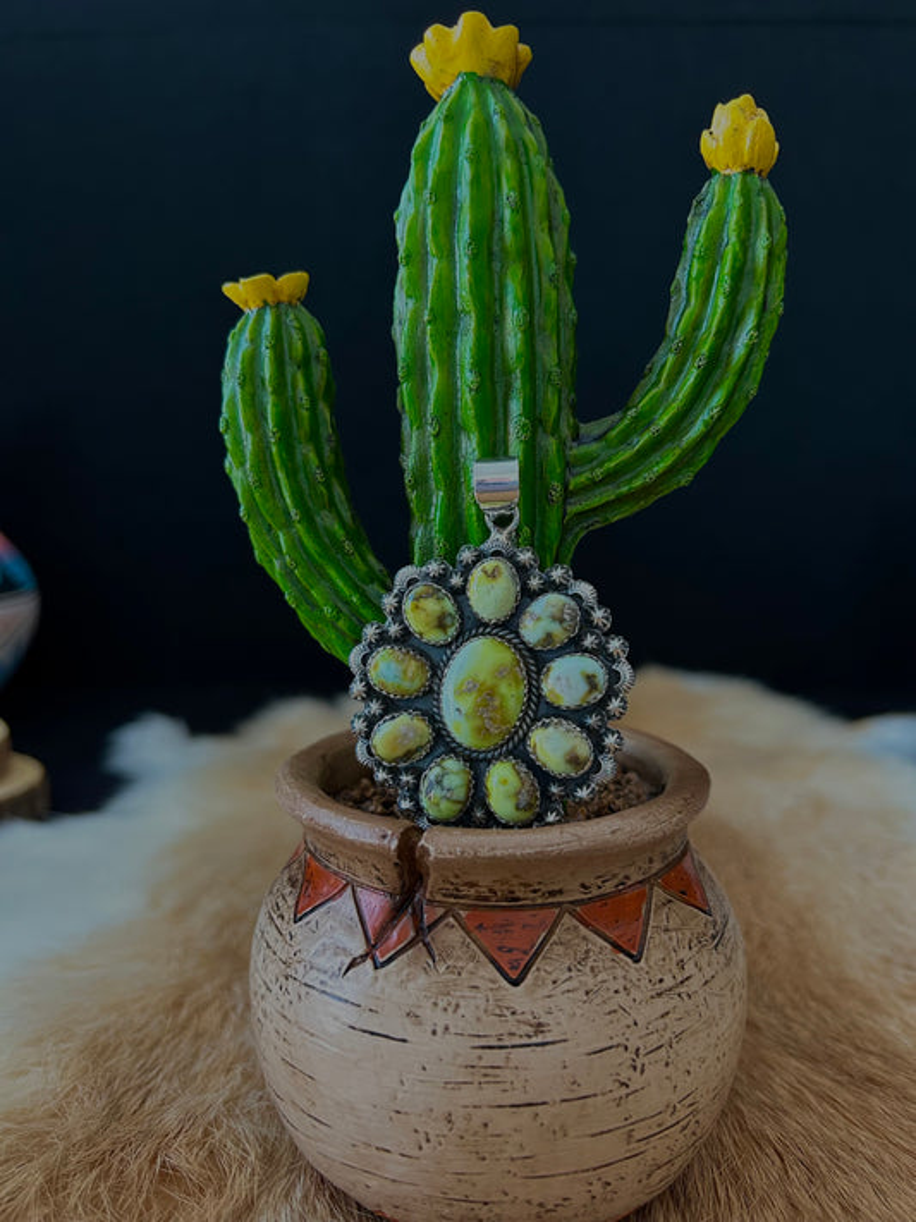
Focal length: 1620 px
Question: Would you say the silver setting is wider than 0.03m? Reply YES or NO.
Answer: YES

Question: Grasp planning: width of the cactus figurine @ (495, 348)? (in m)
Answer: 0.110

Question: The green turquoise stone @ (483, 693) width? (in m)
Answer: 0.017

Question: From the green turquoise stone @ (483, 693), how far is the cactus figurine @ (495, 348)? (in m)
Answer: 0.074

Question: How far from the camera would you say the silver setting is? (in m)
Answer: 0.339

